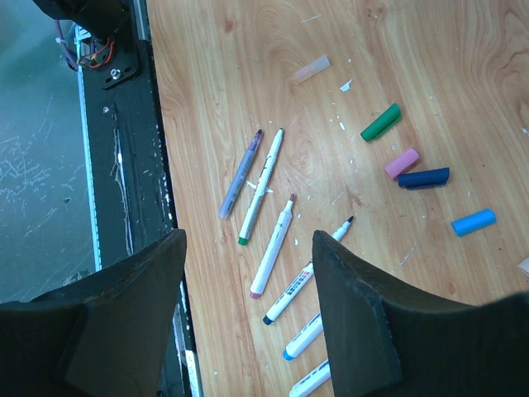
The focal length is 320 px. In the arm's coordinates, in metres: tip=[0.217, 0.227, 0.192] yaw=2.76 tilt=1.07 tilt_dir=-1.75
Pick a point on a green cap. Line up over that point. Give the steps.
Green cap: at (392, 116)
Going straight down, the gripper lands at: (319, 245)
Error right in the image ~ 0.073 m
Error up in the image ~ 0.118 m
Image right, in the arm's axes = (cos(yaw), sin(yaw)) = (cos(2.76), sin(2.76)) = (-0.928, 0.372)
Image up, in the arm's axes = (-sin(yaw), cos(yaw)) = (-0.372, -0.928)
Move = error right * image right + error up * image up = 0.073 * (-0.928, 0.372) + 0.118 * (-0.372, -0.928) = (-0.112, -0.082) m
Target = tip + move = (0.217, 0.227) + (-0.112, -0.082) = (0.105, 0.145) m
Distance to move = sqrt((-0.112)**2 + (-0.082)**2) = 0.139 m
Lined up already (within 0.02 m)? 0.139 >= 0.02, so no
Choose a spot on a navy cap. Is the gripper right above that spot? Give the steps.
Navy cap: at (425, 179)
Going straight down, the gripper lands at: (319, 245)
Error right in the image ~ 0.096 m
Error up in the image ~ 0.056 m
Image right, in the arm's axes = (cos(yaw), sin(yaw)) = (cos(2.76), sin(2.76)) = (-0.928, 0.372)
Image up, in the arm's axes = (-sin(yaw), cos(yaw)) = (-0.372, -0.928)
Move = error right * image right + error up * image up = 0.096 * (-0.928, 0.372) + 0.056 * (-0.372, -0.928) = (-0.110, -0.016) m
Target = tip + move = (0.217, 0.227) + (-0.110, -0.016) = (0.107, 0.211) m
Distance to move = sqrt((-0.110)**2 + (-0.016)**2) = 0.111 m
Lined up (within 0.02 m)? 0.111 >= 0.02, so no
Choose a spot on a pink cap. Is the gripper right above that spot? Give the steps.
Pink cap: at (410, 156)
Going straight down, the gripper lands at: (319, 245)
Error right in the image ~ 0.086 m
Error up in the image ~ 0.078 m
Image right, in the arm's axes = (cos(yaw), sin(yaw)) = (cos(2.76), sin(2.76)) = (-0.928, 0.372)
Image up, in the arm's axes = (-sin(yaw), cos(yaw)) = (-0.372, -0.928)
Move = error right * image right + error up * image up = 0.086 * (-0.928, 0.372) + 0.078 * (-0.372, -0.928) = (-0.109, -0.040) m
Target = tip + move = (0.217, 0.227) + (-0.109, -0.040) = (0.108, 0.187) m
Distance to move = sqrt((-0.109)**2 + (-0.040)**2) = 0.116 m
Lined up (within 0.02 m)? 0.116 >= 0.02, so no
